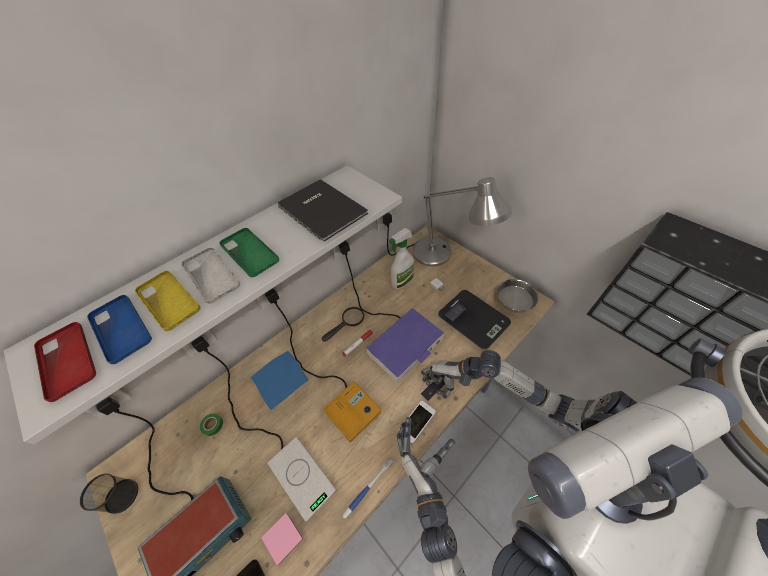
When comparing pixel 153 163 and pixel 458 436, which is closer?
pixel 153 163

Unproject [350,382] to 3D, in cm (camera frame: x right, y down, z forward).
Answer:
(-11.2, 31.5, 109.0)

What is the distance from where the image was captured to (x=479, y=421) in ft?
6.07

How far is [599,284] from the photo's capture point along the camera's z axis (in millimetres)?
1090

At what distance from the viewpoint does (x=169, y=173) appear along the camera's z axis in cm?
69.1

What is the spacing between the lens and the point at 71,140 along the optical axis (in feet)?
1.83

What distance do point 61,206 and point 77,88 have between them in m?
0.21

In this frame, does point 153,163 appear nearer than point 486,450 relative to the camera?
Yes

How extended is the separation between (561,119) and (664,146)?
24.8cm

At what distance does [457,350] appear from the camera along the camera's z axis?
3.751ft

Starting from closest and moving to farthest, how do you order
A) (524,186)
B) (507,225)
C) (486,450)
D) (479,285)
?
(524,186) < (507,225) < (479,285) < (486,450)

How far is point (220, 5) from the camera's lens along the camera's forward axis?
0.60 m

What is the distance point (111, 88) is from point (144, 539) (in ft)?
3.45

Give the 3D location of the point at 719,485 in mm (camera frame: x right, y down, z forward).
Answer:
(1234, 727, 1203)

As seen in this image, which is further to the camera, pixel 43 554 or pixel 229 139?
pixel 43 554

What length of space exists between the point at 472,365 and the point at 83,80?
102.4 cm

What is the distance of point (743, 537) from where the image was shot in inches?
17.71

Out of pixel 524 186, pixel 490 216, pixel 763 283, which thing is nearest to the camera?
pixel 763 283

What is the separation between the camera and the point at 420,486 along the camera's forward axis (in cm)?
74.1

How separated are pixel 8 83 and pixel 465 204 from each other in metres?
1.22

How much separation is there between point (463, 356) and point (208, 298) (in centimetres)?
80.6

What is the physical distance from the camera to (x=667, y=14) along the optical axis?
642mm

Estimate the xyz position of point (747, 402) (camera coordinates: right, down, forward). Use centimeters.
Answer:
(55.5, 17.5, 49.9)
